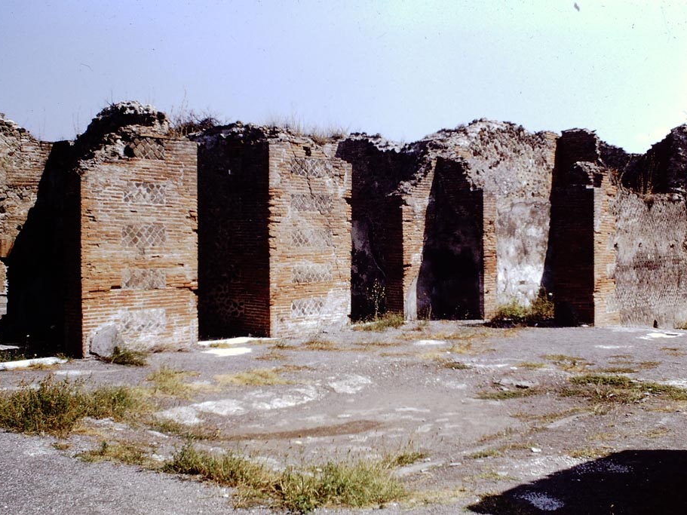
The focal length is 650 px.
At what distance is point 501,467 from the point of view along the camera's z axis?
4477 mm

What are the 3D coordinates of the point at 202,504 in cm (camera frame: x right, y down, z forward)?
(-80, 140, 372)

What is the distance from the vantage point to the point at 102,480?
401cm

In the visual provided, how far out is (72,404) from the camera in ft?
17.8

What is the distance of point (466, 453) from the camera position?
4.91 metres

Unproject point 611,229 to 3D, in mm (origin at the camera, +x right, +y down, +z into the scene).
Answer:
(4821, -502, 11705)

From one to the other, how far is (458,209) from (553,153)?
12.3 ft

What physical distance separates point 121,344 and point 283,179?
3.50 metres

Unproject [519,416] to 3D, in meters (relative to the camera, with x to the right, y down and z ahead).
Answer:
(1.62, 1.46, 5.99)

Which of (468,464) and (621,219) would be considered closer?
(468,464)

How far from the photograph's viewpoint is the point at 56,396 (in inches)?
214

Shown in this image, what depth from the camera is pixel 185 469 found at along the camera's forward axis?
4.23 m

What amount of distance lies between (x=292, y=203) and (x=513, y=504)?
281 inches

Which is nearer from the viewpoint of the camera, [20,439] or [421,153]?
[20,439]

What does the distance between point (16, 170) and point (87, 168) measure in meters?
3.32

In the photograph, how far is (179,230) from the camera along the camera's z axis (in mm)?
9010

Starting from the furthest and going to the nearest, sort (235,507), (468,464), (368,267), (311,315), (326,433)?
(368,267) > (311,315) > (326,433) > (468,464) > (235,507)

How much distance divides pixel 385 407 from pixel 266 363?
2208 millimetres

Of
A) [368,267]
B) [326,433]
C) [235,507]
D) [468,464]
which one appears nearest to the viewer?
[235,507]

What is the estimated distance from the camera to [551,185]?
590 inches

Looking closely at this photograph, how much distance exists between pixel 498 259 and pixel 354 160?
3722 mm

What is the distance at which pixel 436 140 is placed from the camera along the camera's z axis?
13.3 metres

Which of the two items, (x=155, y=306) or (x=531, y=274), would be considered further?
(x=531, y=274)
